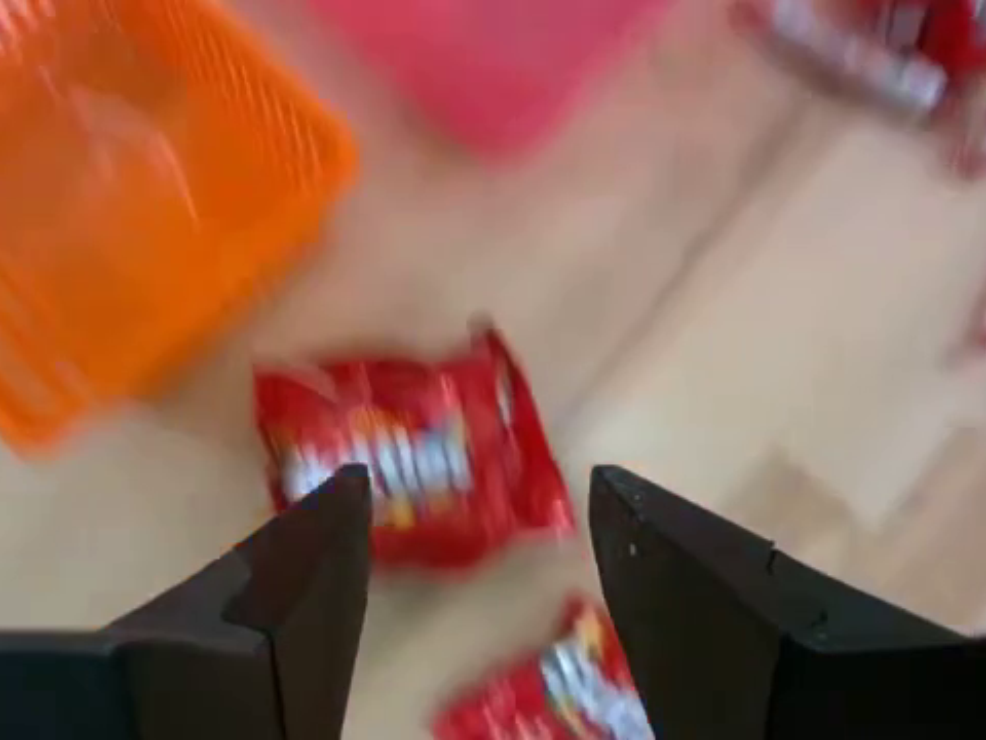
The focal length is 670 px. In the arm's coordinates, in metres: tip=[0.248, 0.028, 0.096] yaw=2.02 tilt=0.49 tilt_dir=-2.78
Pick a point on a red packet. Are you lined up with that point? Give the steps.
Red packet: at (407, 447)
Going straight down, the gripper lands at: (448, 484)
Offset right in the picture ≈ -0.011 m
Offset up in the picture ≈ 0.011 m
Picture right, in the arm's axes = (cos(yaw), sin(yaw)) = (cos(2.02), sin(2.02)) = (-0.434, 0.901)
Picture up, in the arm's axes = (-sin(yaw), cos(yaw)) = (-0.901, -0.434)
Move = offset right · picture right + offset up · picture up = -0.011 · (-0.434, 0.901) + 0.011 · (-0.901, -0.434) = (-0.005, -0.015) m
Goal = tip + move = (0.248, 0.028) + (-0.005, -0.015) = (0.243, 0.013) m
Length of the move = √((-0.005)² + (-0.015)²) = 0.016 m
Lined up (within 0.02 m)? 0.016 < 0.02, so yes
